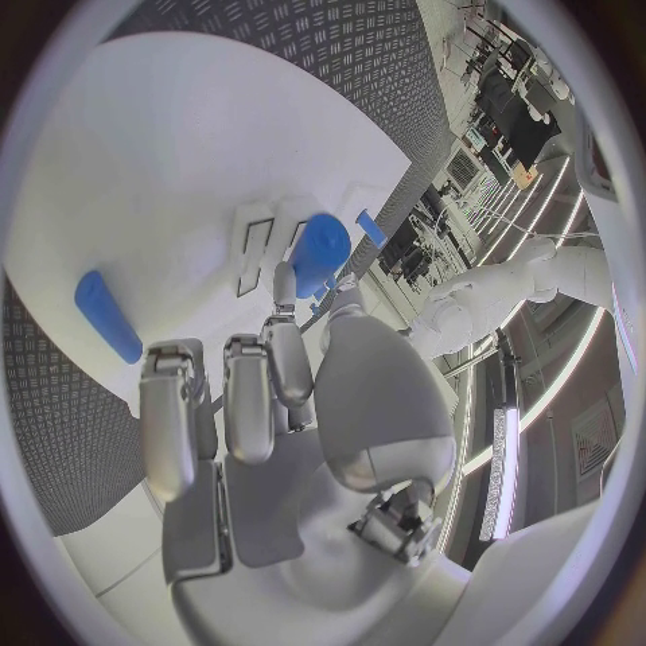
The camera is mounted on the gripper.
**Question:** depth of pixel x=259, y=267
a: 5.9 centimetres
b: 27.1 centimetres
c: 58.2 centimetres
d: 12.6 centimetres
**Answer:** d

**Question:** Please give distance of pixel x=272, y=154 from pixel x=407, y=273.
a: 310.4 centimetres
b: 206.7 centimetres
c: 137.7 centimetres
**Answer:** b

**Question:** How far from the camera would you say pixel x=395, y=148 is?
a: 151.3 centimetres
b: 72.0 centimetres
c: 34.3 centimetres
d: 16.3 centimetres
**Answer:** d

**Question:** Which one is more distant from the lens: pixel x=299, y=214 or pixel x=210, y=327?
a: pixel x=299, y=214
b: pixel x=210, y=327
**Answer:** b

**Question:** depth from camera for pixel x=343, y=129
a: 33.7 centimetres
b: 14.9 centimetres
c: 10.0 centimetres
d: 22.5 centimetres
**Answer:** c

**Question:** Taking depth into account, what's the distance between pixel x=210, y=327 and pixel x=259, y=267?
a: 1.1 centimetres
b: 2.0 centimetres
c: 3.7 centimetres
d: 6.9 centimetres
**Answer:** d

